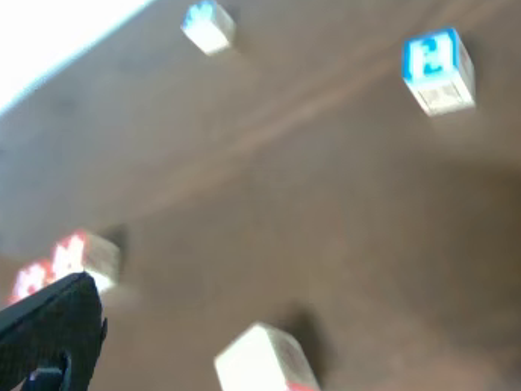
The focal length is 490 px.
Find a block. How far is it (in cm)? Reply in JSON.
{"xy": [436, 62], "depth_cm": 25.6}
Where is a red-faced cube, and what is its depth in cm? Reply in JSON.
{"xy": [87, 253], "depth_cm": 33.5}
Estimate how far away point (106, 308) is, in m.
0.331
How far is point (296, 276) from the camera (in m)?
0.266
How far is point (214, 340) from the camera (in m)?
0.271
